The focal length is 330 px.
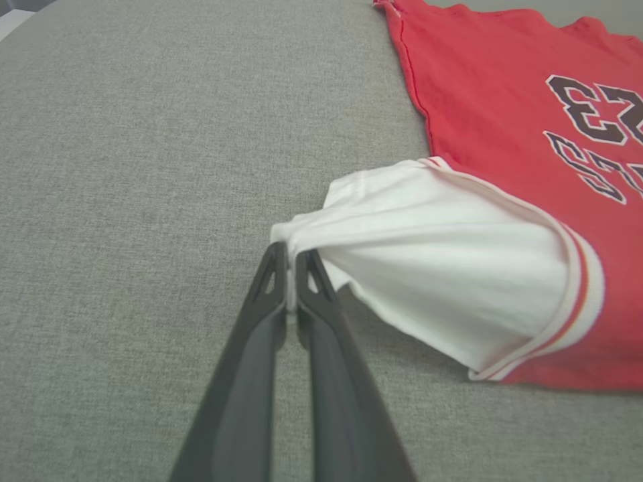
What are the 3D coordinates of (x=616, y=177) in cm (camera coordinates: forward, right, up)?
(23.0, 19.3, 4.2)

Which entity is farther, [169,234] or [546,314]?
[169,234]

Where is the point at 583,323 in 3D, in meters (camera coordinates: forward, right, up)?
(0.123, 0.091, -0.029)

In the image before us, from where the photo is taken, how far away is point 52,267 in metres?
0.15

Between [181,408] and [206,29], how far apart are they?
29.3cm

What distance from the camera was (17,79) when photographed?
213 mm

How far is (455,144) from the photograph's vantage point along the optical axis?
217mm

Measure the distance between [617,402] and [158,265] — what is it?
0.765 ft

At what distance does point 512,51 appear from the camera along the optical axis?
0.31m

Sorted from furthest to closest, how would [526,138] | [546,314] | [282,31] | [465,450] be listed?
1. [282,31]
2. [526,138]
3. [465,450]
4. [546,314]

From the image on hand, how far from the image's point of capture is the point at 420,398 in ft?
0.51

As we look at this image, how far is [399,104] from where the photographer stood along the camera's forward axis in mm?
240

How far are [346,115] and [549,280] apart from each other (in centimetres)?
15.7

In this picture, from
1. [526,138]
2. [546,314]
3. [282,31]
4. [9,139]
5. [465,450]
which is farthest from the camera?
[282,31]

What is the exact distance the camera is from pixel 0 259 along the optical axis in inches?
5.60

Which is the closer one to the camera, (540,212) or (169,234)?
(540,212)

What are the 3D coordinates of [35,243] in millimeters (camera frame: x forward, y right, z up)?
(149, -147, -2)

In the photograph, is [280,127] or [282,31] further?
[282,31]

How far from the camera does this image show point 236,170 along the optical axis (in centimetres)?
19.0

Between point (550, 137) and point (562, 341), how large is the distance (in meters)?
0.17

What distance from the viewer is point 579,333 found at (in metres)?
0.12

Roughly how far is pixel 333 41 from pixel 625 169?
23.5 cm

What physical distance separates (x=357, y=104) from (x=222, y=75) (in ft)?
0.34
